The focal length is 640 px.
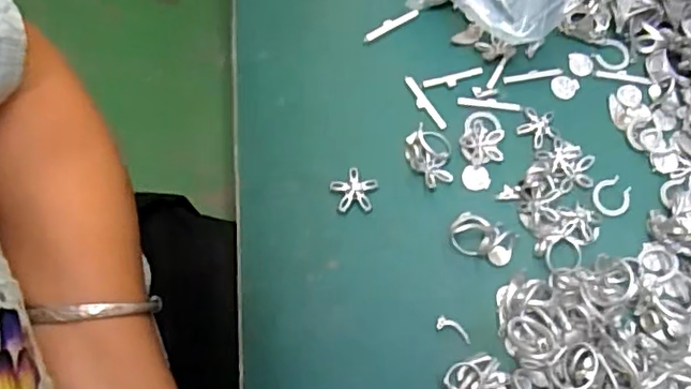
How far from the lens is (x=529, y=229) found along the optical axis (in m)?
0.340

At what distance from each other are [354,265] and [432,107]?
0.102m

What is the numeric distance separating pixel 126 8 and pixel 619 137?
113.0 cm

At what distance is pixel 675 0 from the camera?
0.358 meters

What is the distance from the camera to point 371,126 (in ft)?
1.189

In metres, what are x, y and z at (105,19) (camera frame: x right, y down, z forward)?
(-0.449, -0.330, 1.270)

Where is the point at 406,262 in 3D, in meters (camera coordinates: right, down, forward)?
(0.033, 0.036, 0.336)

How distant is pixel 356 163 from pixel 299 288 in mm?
75

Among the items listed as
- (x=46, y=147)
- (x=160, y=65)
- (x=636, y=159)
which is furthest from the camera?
(x=160, y=65)

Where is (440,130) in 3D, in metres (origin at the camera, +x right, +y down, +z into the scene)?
(0.055, -0.037, 0.360)

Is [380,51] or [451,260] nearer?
[451,260]

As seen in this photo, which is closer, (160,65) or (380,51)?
(380,51)

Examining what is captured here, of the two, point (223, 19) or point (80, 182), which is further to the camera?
point (223, 19)

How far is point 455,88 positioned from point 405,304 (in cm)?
13.1

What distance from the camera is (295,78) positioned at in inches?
14.84

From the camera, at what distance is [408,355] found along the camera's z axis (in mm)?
320

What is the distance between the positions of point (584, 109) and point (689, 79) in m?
0.068

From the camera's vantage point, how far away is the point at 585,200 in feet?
1.135

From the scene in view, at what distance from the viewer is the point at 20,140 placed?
314mm

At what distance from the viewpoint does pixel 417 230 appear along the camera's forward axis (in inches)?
13.48

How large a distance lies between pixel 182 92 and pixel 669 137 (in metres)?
1.045

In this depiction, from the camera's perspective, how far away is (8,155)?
0.312 metres

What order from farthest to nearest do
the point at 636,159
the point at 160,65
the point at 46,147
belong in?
the point at 160,65 > the point at 636,159 > the point at 46,147
